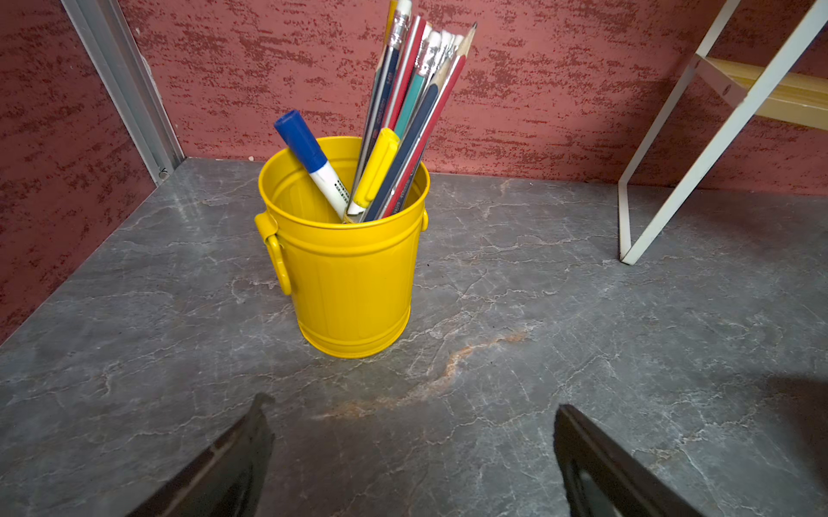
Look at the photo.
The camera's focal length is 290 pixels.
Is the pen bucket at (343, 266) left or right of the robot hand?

left

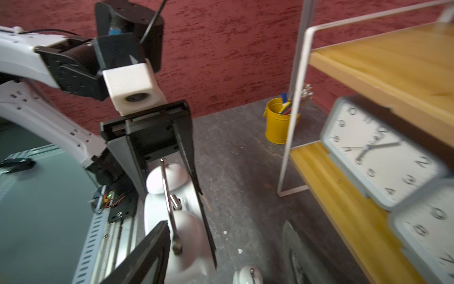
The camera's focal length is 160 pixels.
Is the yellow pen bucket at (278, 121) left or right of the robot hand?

right

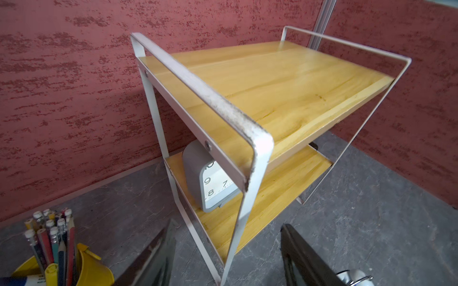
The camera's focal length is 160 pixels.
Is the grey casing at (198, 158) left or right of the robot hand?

left

